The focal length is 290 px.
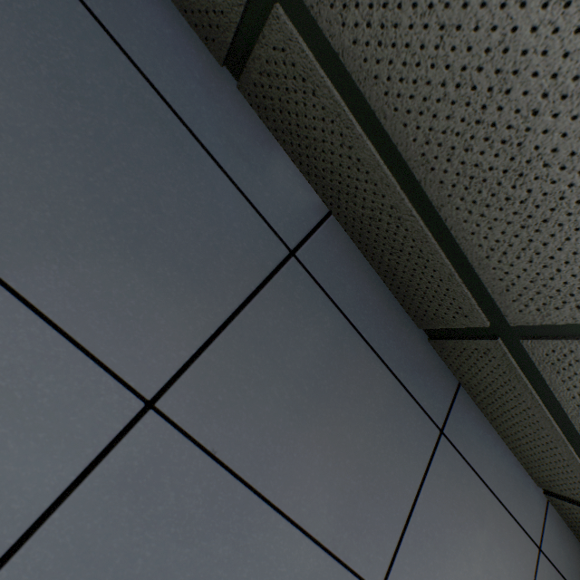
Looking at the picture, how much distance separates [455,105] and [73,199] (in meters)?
0.74

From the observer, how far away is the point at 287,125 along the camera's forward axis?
772mm

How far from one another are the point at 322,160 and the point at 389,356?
63 cm

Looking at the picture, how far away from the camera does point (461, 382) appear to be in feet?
3.58

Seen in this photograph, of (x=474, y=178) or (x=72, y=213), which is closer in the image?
(x=72, y=213)

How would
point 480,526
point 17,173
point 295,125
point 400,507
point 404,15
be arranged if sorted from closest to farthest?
point 404,15 < point 17,173 < point 295,125 < point 400,507 < point 480,526

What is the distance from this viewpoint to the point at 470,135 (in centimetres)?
55

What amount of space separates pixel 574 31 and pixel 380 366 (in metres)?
0.79

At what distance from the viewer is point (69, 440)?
0.50 metres

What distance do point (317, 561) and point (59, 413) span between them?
68 centimetres

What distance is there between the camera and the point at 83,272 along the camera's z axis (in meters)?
0.55

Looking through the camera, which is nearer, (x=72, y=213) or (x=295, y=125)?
(x=72, y=213)

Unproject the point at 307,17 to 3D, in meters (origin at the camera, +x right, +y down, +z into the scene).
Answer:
(0.04, -0.55, 0.59)

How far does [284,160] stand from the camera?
2.73 ft

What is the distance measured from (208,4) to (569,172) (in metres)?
0.83

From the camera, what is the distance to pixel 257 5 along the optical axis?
626 millimetres

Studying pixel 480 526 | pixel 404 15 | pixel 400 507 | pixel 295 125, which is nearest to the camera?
pixel 404 15

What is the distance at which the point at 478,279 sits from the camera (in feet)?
2.51

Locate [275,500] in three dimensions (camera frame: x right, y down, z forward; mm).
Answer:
(-35, 489, 673)

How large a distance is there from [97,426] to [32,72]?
0.68 metres

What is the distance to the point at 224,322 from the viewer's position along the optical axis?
67cm

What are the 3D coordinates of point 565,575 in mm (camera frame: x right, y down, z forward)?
(1221, 1265, 1287)

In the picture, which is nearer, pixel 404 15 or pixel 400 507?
pixel 404 15
